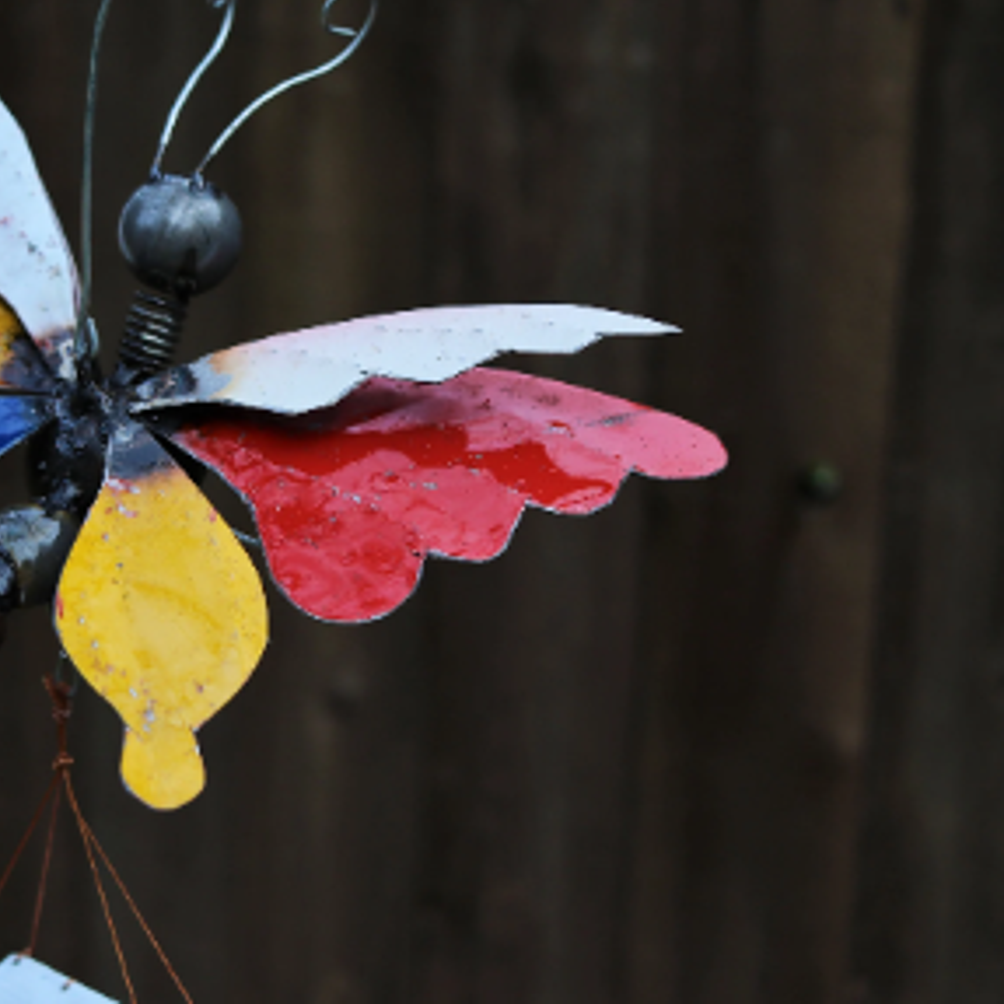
distance from the metal butterfly ornament seen at (131, 435) to the white wing seen at (379, 355) is roughly 0.07 m
Lengthwise, the white wing seen at (379, 355) comes in at around 0.14 m.
In this image, the depth of the red wing seen at (428, 477) is roughly 0.51 m.
The metal butterfly ornament appears at a camera distance of 0.52 m.
